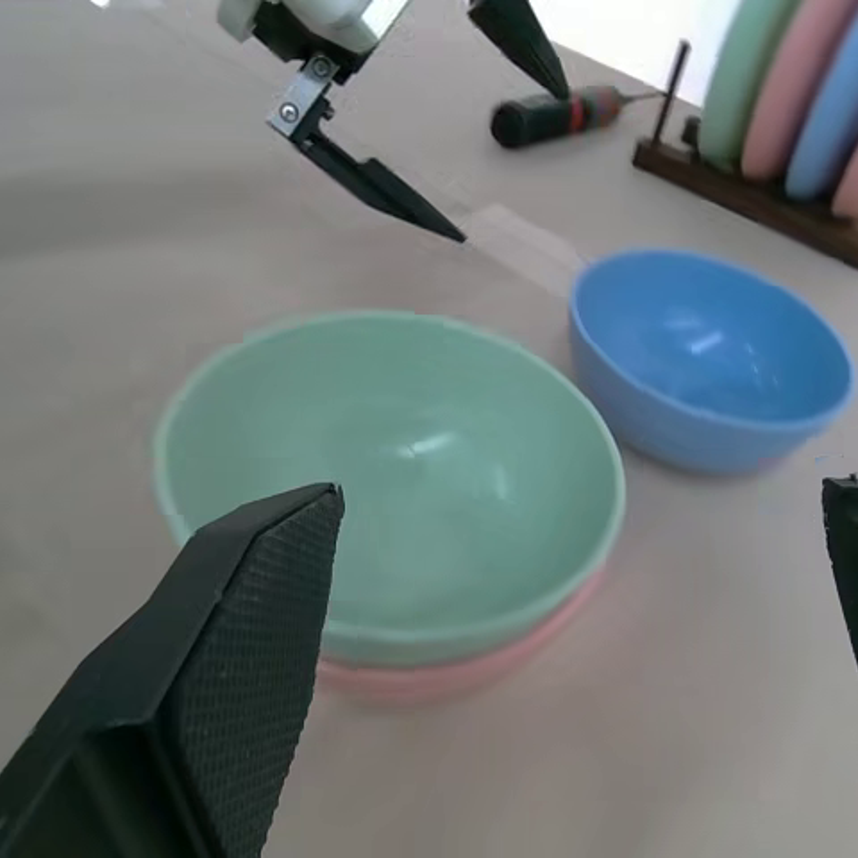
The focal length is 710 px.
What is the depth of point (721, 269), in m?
0.363
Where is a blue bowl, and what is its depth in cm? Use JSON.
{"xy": [714, 370], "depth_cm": 36.6}
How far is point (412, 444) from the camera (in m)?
0.283
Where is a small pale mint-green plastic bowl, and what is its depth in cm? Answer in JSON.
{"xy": [476, 465], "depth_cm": 28.8}
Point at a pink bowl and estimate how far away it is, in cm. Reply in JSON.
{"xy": [379, 687], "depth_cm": 22.0}
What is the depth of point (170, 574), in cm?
7.1
